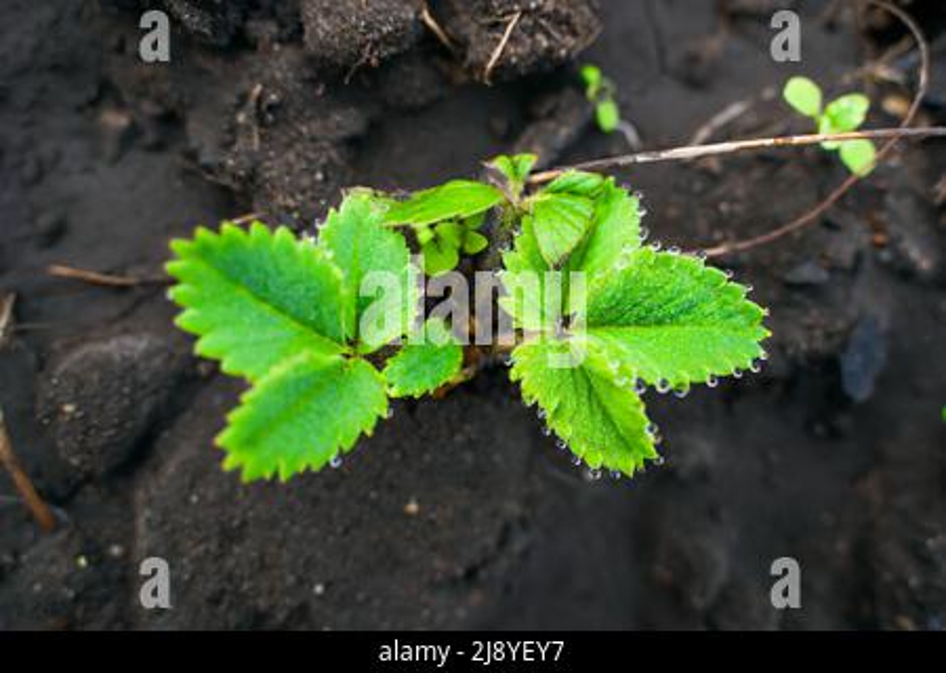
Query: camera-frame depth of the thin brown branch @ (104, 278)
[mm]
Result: Its depth is about 197 millimetres.
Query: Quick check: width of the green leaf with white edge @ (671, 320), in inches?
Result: It measures about 0.8 inches.
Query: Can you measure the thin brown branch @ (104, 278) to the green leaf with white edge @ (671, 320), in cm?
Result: About 10.7 centimetres.
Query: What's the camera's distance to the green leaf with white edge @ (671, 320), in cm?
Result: It's roughly 15.9 centimetres from the lens.
